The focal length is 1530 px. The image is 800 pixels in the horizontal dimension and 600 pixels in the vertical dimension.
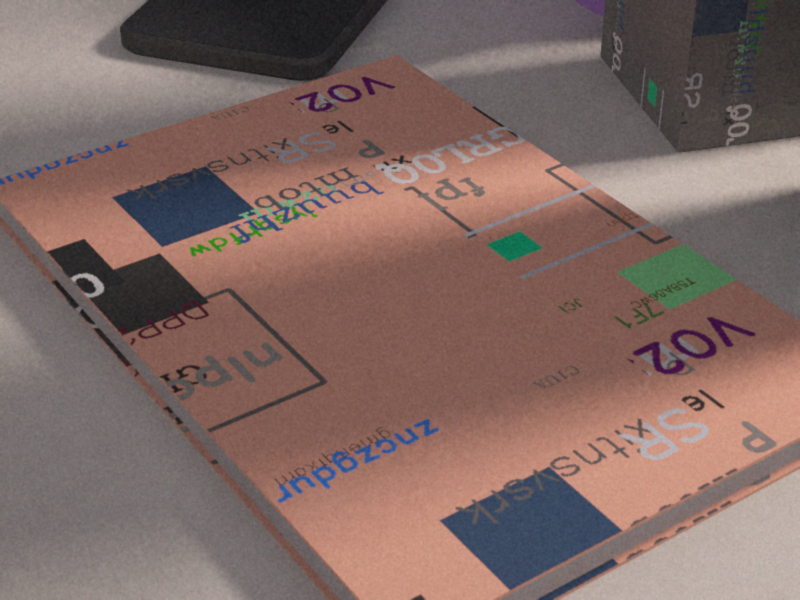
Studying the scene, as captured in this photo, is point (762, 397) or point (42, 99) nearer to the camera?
point (762, 397)

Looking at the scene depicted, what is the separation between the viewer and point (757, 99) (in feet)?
1.532

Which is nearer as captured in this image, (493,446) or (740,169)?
(493,446)

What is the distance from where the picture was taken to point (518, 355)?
37.1cm

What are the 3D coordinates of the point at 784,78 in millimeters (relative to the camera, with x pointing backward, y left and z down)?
(-465, -117, -67)

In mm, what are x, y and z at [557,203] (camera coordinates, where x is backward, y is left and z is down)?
(-427, -44, -27)

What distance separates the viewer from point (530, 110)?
49.4 cm

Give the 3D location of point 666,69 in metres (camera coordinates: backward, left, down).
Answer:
(-0.469, -0.082, -0.071)

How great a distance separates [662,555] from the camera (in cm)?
33.1

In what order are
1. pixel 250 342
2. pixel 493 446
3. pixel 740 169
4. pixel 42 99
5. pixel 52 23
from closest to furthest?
pixel 493 446, pixel 250 342, pixel 740 169, pixel 42 99, pixel 52 23

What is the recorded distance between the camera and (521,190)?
1.421 ft

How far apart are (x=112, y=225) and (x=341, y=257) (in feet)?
0.213

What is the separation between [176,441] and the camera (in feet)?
1.187

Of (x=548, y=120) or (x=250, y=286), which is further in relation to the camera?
(x=548, y=120)

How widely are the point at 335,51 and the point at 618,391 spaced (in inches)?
7.89

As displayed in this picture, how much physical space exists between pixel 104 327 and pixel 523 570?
0.138 metres

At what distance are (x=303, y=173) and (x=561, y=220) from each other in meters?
0.076

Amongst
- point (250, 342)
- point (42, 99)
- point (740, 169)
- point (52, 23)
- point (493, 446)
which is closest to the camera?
point (493, 446)

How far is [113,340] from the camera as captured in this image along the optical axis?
0.390 m

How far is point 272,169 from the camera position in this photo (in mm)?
442

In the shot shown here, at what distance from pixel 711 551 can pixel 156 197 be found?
0.187 meters

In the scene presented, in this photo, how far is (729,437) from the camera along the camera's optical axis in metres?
0.347

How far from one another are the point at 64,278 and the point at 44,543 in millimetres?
95
